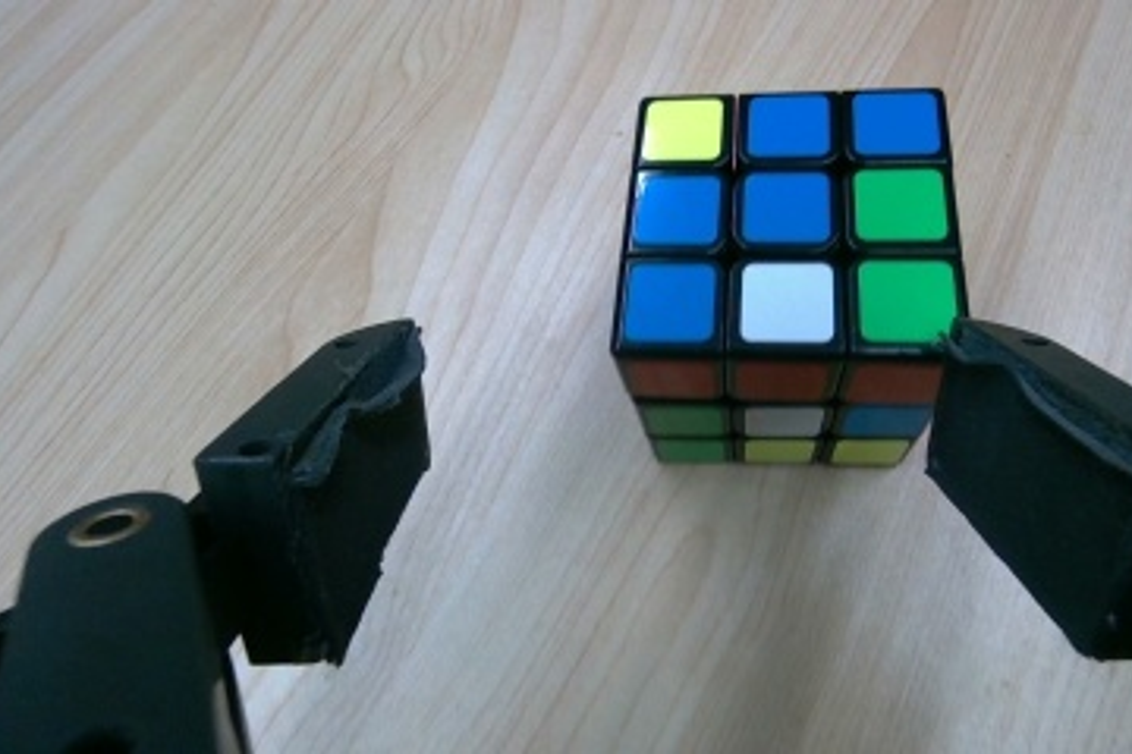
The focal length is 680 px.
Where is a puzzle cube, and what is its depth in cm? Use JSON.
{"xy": [790, 274], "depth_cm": 10.8}
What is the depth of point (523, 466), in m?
0.164
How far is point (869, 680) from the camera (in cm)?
13.4
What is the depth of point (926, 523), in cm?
14.5
